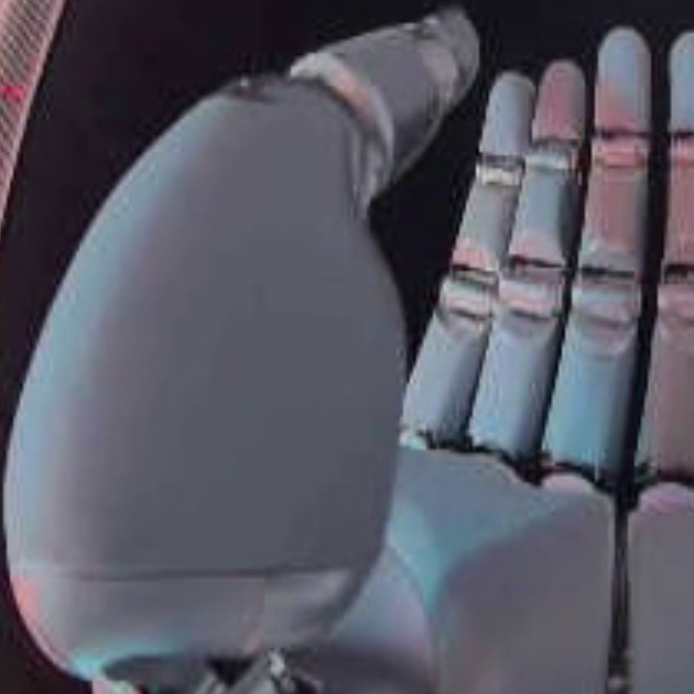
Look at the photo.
If I'm looking through this camera, how far away is the point at (67, 77) (millimeters)? Tell me briefly.
Answer: It's 1051 mm away.
Quick one: depth of the point at (64, 100) (millimeters)? Tell me briefly.
Answer: Depth: 1047 mm.
What's the depth to the point at (80, 64) (millimeters)? Tell me briefly.
Answer: Roughly 1024 mm.
The point at (64, 100) to the point at (292, 8), how far (millimeters)? Tell me briefly.
Answer: Estimated: 781 mm.
